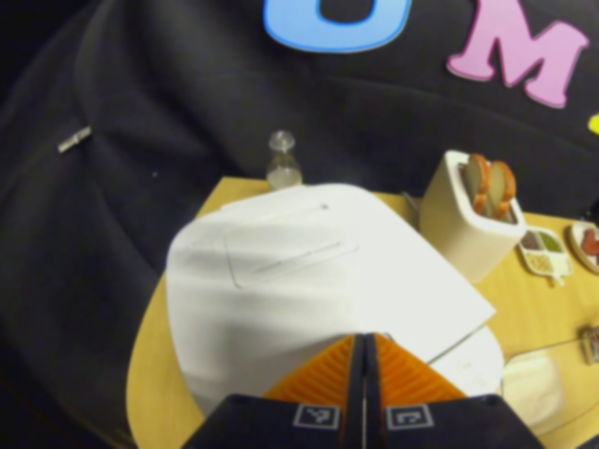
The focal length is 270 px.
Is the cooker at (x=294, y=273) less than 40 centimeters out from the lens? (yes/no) yes
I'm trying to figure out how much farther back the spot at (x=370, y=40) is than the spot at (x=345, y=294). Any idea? 18.7 centimeters
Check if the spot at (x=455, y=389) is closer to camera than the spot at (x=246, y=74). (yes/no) yes
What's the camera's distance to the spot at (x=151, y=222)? 78.3 centimeters
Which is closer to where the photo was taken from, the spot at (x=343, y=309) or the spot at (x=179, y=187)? the spot at (x=343, y=309)
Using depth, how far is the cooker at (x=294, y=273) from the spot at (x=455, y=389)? 14.2 centimeters
